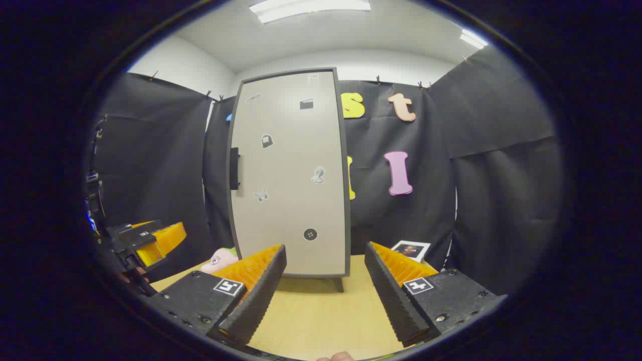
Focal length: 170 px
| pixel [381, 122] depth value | 0.906m |
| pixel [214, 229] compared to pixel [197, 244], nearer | Pixel [197, 244] |
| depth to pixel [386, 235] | 0.970m |
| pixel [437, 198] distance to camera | 0.881m |
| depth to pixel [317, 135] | 0.445m |
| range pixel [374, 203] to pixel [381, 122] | 0.588m |
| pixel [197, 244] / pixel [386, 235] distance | 1.397m |
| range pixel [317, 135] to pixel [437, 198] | 0.941m |
